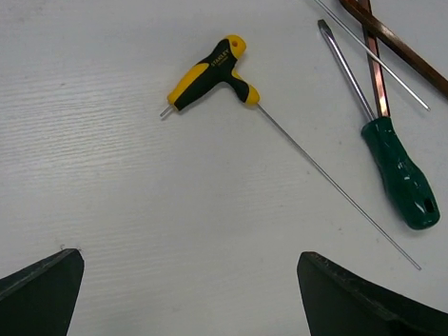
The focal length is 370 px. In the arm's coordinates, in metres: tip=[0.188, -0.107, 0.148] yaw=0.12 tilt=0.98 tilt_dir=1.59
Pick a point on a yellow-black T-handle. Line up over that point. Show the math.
Yellow-black T-handle: pixel (214, 69)
Where the gripper would land: (168, 253)
Gap right in the image ~ 0.032 m
Gap up in the image ~ 0.141 m
Image right, in the arm's axes = (cos(yaw), sin(yaw)) = (cos(0.12), sin(0.12)) = (0.993, 0.120)
Image up, in the arm's axes = (-sin(yaw), cos(yaw)) = (-0.120, 0.993)
Move = gap right * image right + gap up * image up = 0.032 * (0.993, 0.120) + 0.141 * (-0.120, 0.993) = (0.015, 0.144) m
Target = tip + move = (0.188, -0.107) + (0.015, 0.144) = (0.203, 0.037) m
Length of the move = sqrt(0.015**2 + 0.144**2) = 0.145 m
Already lined up (within 0.02 m)? 0.145 >= 0.02, so no
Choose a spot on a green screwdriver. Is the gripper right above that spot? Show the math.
Green screwdriver: pixel (409, 191)
Where the gripper would land: (168, 253)
Gap right in the image ~ 0.188 m
Gap up in the image ~ 0.051 m
Image right, in the arm's axes = (cos(yaw), sin(yaw)) = (cos(0.12), sin(0.12)) = (0.993, 0.120)
Image up, in the arm's axes = (-sin(yaw), cos(yaw)) = (-0.120, 0.993)
Move = gap right * image right + gap up * image up = 0.188 * (0.993, 0.120) + 0.051 * (-0.120, 0.993) = (0.181, 0.073) m
Target = tip + move = (0.188, -0.107) + (0.181, 0.073) = (0.369, -0.034) m
Length of the move = sqrt(0.181**2 + 0.073**2) = 0.195 m
Lined up (within 0.02 m)? 0.195 >= 0.02, so no
